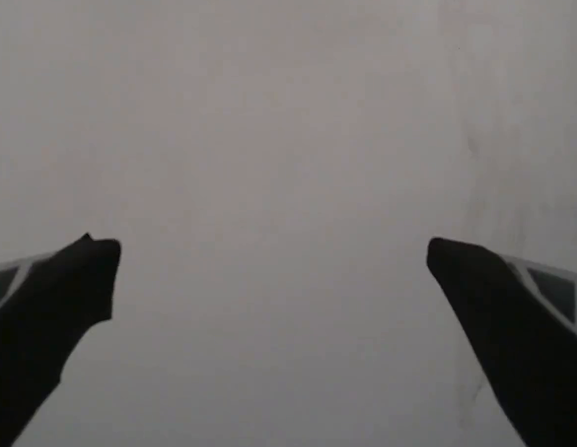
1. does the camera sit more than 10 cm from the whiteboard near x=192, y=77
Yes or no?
yes
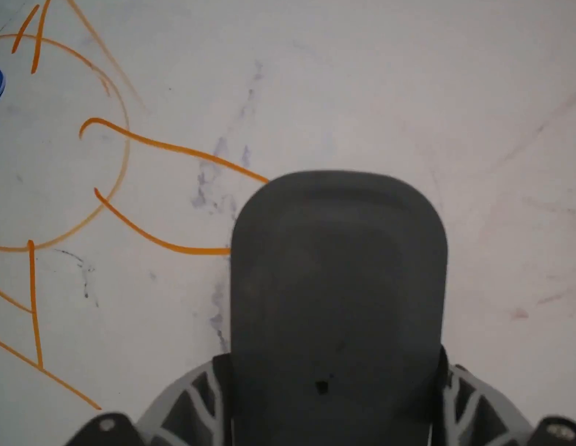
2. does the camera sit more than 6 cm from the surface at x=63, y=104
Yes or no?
yes
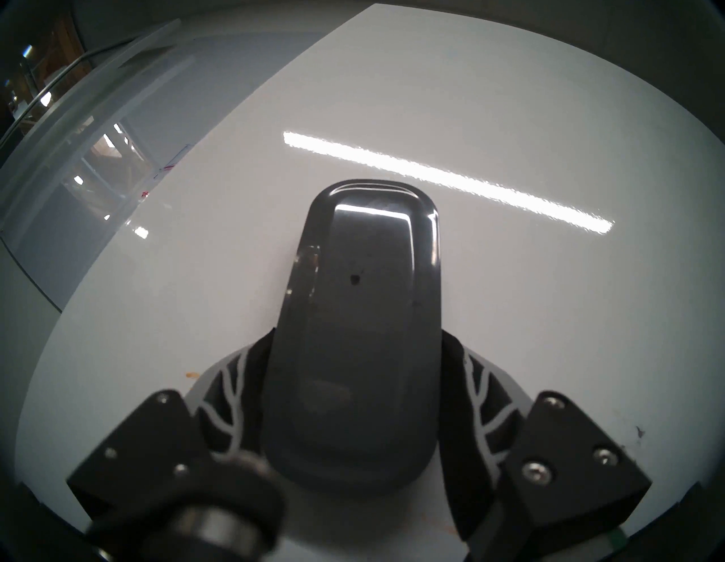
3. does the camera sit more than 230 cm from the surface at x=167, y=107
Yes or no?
no
